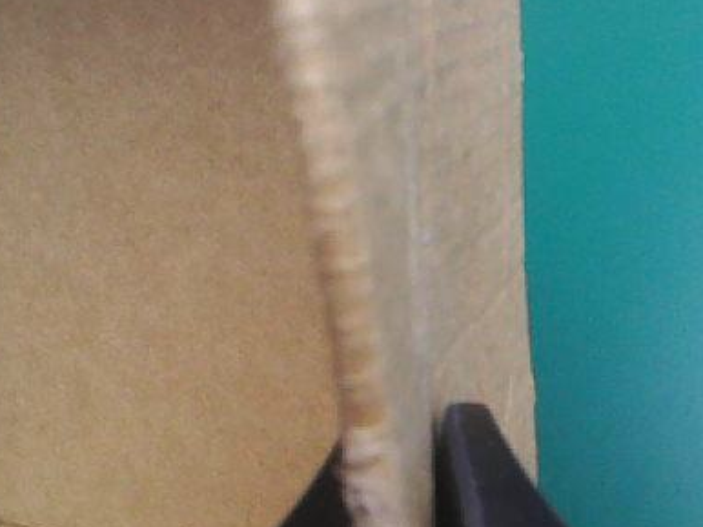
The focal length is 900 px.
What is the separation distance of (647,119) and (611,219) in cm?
5.2

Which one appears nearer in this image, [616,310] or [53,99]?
[53,99]

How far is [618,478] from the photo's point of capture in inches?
13.34

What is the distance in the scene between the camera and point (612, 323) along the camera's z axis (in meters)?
0.363

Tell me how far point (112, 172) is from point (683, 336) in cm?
24.4

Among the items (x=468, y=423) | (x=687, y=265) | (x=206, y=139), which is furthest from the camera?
(x=687, y=265)

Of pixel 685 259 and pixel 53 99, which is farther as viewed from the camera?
pixel 685 259

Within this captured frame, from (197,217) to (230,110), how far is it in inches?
0.96

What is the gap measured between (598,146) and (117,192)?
0.264 metres

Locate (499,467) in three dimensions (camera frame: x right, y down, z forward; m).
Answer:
(0.016, 0.022, 0.099)

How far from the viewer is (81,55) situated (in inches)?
7.39

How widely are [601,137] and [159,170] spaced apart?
10.47 inches

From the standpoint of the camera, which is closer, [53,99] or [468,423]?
[468,423]

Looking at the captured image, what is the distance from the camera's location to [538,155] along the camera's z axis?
41.3cm

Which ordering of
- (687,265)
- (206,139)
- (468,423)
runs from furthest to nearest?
(687,265), (206,139), (468,423)

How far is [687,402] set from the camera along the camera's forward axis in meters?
0.339

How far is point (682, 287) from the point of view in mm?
357

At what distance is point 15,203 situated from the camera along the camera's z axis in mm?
206

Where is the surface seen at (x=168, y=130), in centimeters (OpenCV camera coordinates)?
(-3.7, -2.7, 18.5)

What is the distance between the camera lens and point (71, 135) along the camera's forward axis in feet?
0.639

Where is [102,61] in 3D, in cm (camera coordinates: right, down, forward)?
(-5.0, -4.1, 18.6)

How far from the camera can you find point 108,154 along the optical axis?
192 millimetres

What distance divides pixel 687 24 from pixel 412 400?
1.189ft
